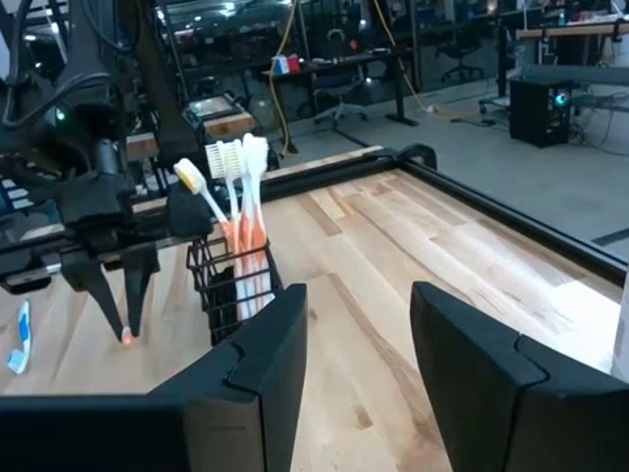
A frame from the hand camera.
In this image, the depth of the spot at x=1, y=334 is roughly 51.2 centimeters.
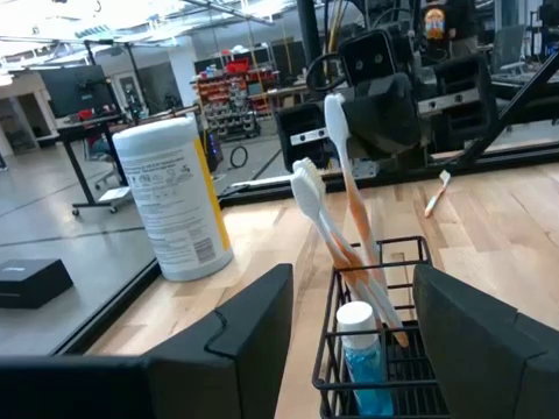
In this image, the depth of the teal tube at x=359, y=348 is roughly 22.9 centimeters.
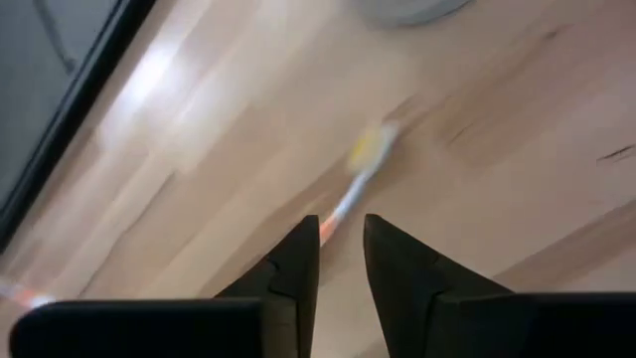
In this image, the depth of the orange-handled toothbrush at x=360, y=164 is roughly 18.4 centimeters.
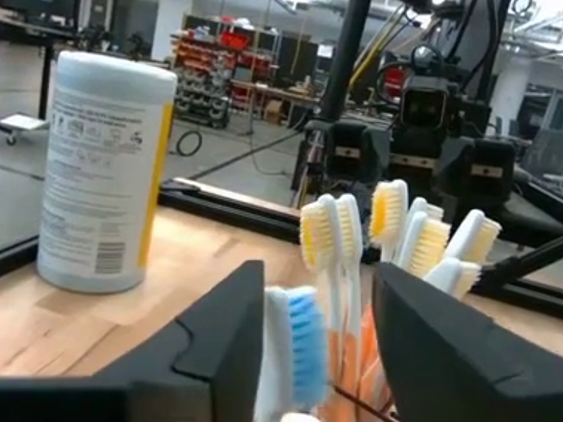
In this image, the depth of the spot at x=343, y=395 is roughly 22.7 centimeters.
